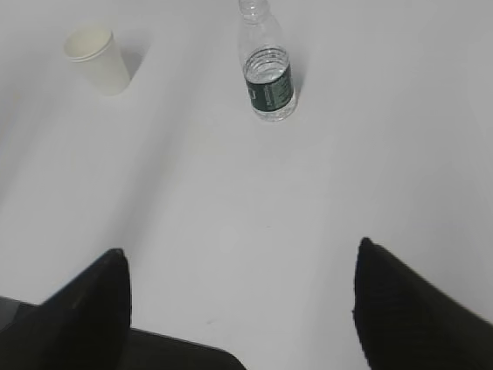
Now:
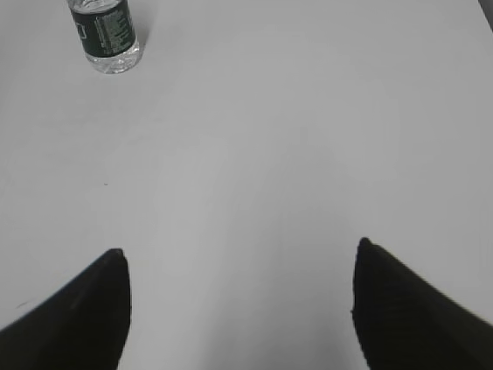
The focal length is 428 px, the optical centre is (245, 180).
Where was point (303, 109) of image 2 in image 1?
[446, 165]
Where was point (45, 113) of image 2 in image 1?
[220, 156]
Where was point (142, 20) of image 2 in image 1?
[298, 64]
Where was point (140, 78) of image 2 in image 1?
[295, 125]
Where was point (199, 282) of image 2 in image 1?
[342, 322]
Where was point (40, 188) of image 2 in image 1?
[220, 223]
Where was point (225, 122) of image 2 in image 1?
[369, 173]
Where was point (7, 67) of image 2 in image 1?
[191, 111]
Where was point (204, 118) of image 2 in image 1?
[350, 168]
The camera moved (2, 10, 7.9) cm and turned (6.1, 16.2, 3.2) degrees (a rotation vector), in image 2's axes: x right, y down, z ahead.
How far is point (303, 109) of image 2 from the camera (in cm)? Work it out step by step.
Match in image 1: (446, 165)
Lens distortion: small
With the camera's turn undone = (446, 165) rotated by (-6.1, -16.2, -3.2) degrees = (313, 203)
Parallax in y = 203 − 109 = 94 px
Pixels from centre = 203 − 180 = 23 px
Depth = (focal length × move down − pixels from centre × move ahead) ÷ parallax = (428 × 10 − 23 × 7.9) ÷ 94 = (4280 − 181.7) ÷ 94 = 4098.3 ÷ 94 = 43.6 cm
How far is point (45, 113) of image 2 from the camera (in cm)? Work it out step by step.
Match in image 1: (220, 156)
Lens distortion: small
With the camera's turn undone = (220, 156) rotated by (-6.1, -16.2, -3.2) degrees = (93, 207)
Parallax in y = 207 − 113 = 94 px
Pixels from centre = 207 − 180 = 27 px
Depth = (focal length × move down − pixels from centre × move ahead) ÷ parallax = (428 × 10 − 27 × 7.9) ÷ 94 = (4280 − 213.3) ÷ 94 = 4066.7 ÷ 94 = 43.3 cm
